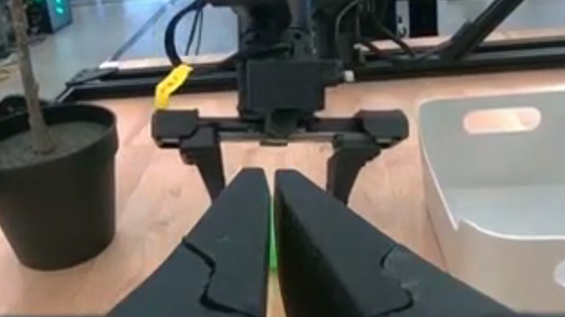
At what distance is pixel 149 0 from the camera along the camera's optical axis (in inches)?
186.33

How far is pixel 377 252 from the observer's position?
75 millimetres

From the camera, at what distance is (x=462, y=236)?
1.047 feet

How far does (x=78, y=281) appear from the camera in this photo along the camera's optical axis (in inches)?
16.89

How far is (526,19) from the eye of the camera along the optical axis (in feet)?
3.065

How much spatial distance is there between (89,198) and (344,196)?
0.186 meters

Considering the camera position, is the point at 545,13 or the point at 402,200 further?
the point at 545,13

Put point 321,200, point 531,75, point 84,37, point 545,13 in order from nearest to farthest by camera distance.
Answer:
point 321,200 < point 531,75 < point 545,13 < point 84,37

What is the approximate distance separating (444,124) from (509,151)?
0.185ft

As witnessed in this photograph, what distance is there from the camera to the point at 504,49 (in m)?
0.774

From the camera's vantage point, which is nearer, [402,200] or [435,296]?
[435,296]

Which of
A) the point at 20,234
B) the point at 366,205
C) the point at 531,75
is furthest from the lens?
the point at 531,75

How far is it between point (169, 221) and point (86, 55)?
3.314 metres

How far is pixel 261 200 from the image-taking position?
0.301 feet

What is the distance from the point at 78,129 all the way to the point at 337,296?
1.445 ft

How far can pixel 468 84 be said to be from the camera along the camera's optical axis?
715 mm

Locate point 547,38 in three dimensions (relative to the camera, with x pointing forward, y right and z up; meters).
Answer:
(0.787, 0.342, 0.157)

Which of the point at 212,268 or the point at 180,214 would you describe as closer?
the point at 212,268

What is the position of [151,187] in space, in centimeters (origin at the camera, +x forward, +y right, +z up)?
(55.1, -12.5, -2.7)

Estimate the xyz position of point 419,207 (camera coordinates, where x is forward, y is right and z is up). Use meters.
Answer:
(0.485, 0.106, -0.037)

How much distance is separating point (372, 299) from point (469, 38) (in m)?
0.723

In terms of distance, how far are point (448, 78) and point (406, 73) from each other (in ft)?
0.164

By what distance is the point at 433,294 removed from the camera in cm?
6.6
